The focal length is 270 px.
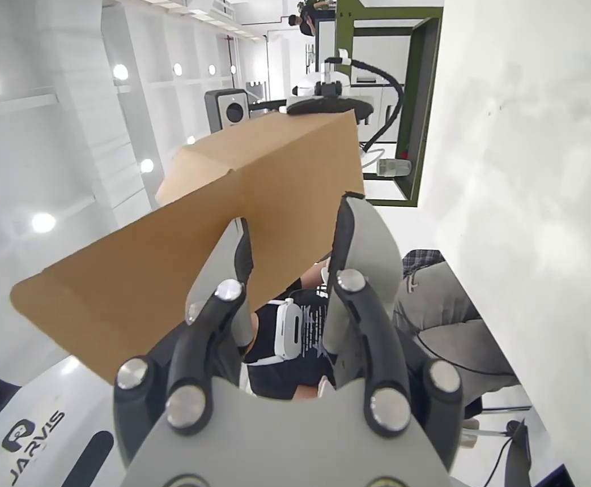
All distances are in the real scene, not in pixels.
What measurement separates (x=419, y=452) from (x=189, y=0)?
6263mm

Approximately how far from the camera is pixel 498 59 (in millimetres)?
283

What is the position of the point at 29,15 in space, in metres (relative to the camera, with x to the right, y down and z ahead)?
(-3.261, -2.777, 2.779)

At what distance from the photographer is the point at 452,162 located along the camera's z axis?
16.78 inches

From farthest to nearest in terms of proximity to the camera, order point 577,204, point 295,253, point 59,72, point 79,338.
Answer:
1. point 59,72
2. point 577,204
3. point 295,253
4. point 79,338

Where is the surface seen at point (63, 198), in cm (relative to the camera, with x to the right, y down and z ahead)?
(-318.5, -60.1, 355.4)

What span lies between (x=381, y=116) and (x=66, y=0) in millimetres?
4341

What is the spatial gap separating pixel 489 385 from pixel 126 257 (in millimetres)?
742

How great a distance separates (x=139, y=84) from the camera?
4.101 metres

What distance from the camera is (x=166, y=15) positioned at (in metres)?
4.321

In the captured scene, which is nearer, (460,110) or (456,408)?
(456,408)

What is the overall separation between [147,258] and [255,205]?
0.181 ft

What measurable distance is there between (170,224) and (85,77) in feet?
16.041

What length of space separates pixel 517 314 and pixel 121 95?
213.99 inches

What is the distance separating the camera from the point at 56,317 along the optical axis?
104 millimetres

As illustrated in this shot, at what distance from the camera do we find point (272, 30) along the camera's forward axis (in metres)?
5.754

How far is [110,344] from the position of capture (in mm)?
118

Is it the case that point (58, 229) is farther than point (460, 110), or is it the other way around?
point (58, 229)

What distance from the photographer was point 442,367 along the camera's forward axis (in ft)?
0.232

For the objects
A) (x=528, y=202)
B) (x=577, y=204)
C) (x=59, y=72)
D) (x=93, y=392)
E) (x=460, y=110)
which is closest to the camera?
(x=577, y=204)

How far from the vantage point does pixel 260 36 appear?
5.900 metres

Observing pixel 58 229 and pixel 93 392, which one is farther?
pixel 58 229

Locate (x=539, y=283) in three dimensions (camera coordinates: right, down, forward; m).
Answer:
(0.235, 0.040, 0.251)
